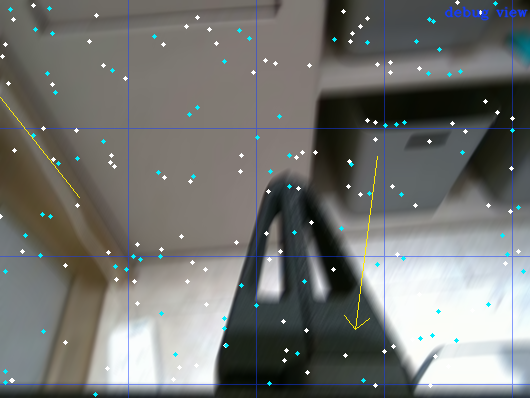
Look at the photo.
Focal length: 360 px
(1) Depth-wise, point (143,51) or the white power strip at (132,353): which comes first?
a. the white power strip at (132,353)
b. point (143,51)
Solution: b. point (143,51)
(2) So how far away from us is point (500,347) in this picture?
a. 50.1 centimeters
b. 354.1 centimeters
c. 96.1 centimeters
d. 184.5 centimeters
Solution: a. 50.1 centimeters
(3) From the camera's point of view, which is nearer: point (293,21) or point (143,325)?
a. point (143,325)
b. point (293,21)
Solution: b. point (293,21)
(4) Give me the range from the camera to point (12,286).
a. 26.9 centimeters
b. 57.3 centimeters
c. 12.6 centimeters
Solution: b. 57.3 centimeters
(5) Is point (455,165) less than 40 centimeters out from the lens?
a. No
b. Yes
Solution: a. No
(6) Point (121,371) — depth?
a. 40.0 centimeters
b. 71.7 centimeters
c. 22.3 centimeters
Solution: b. 71.7 centimeters
